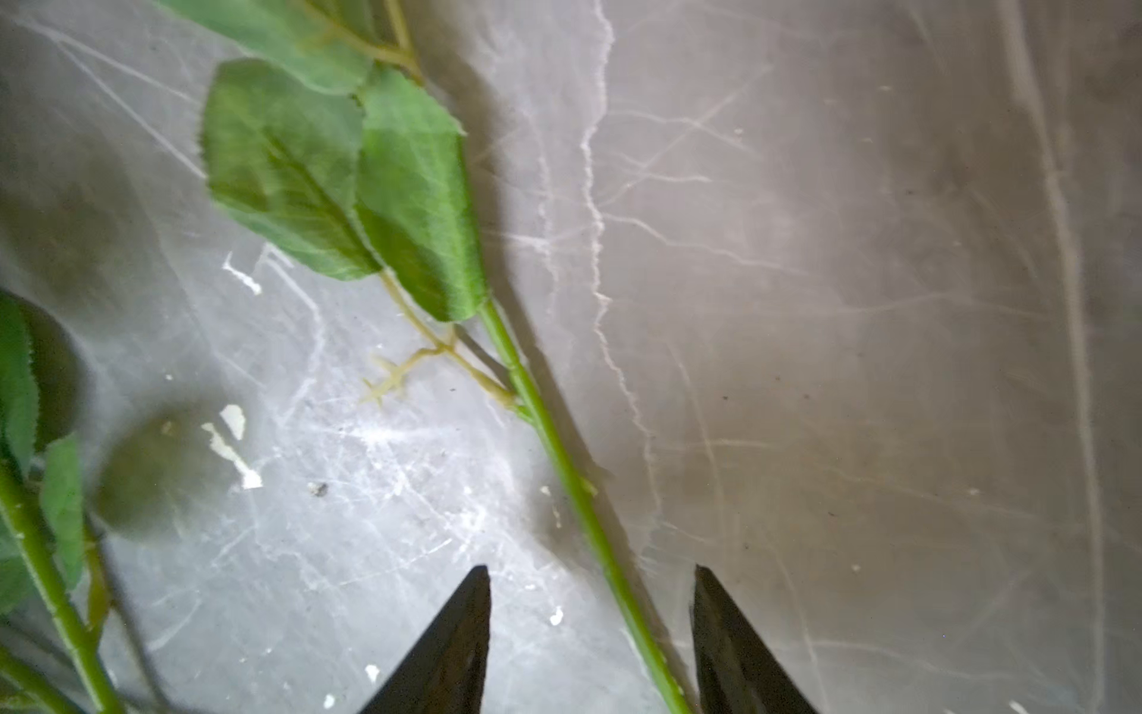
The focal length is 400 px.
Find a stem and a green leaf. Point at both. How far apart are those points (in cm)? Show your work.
Stem: at (525, 385), depth: about 10.9 cm
Green leaf: at (414, 199), depth: about 9.7 cm
Gap in the image plane: about 4.9 cm
Depth gap = 10.9 - 9.7 = 1.2 cm
Distance = sqrt(gap in the image plane^2 + depth gap^2) = sqrt(4.9^2 + 1.2^2) = 5.0 cm
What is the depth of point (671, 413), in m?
0.108
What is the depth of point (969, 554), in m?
0.106
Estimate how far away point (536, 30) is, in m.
0.102
